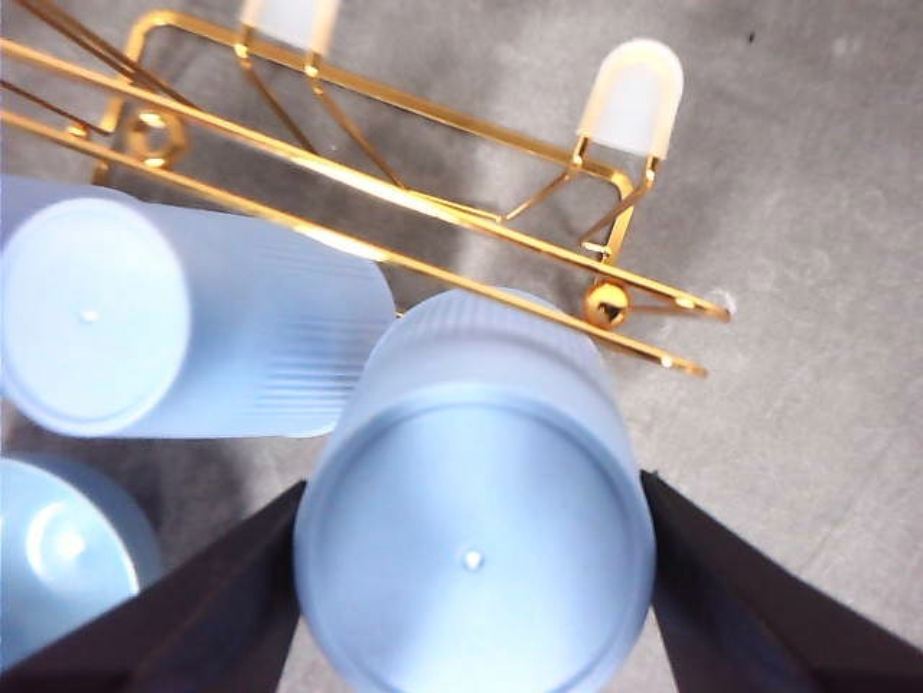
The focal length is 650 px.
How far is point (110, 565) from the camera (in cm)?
30.0
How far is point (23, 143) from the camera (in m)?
0.288
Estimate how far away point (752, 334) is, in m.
0.284
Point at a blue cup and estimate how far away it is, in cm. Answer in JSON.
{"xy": [476, 534], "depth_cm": 9.6}
